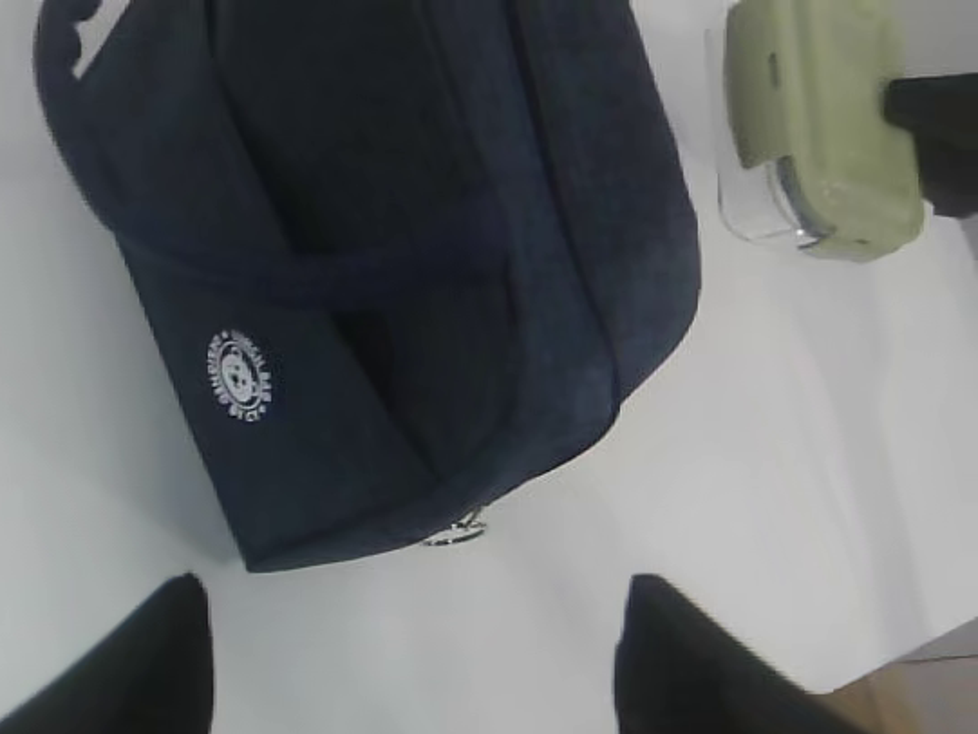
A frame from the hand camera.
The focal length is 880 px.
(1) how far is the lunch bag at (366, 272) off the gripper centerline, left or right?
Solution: Left 10 mm
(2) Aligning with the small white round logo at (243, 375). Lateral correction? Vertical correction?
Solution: Left 42 mm; up 4 mm
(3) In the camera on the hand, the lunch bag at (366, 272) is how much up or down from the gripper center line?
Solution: Up 39 mm
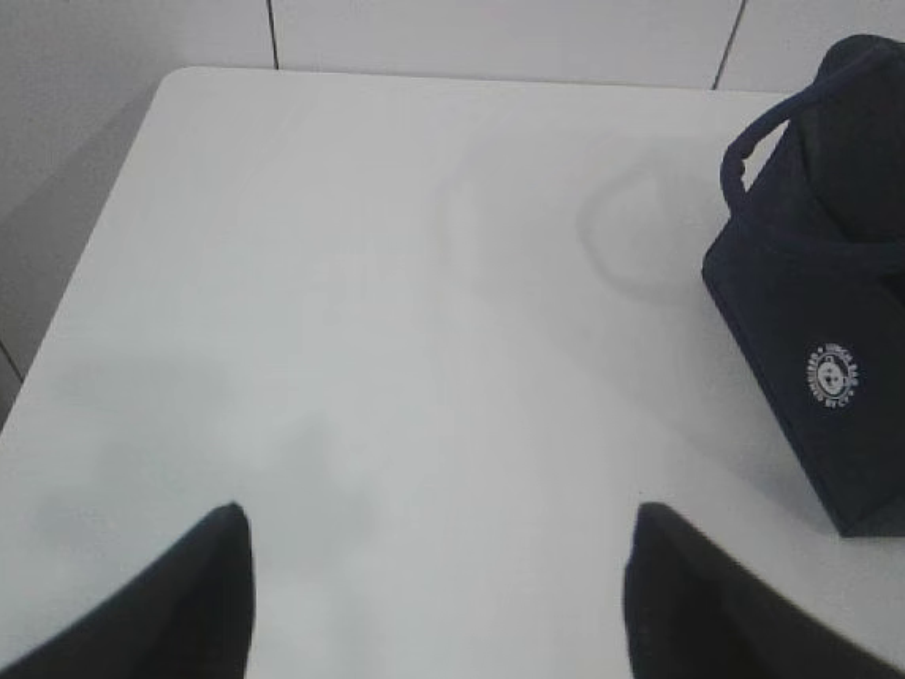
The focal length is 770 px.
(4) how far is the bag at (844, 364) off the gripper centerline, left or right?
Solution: Right 178 mm
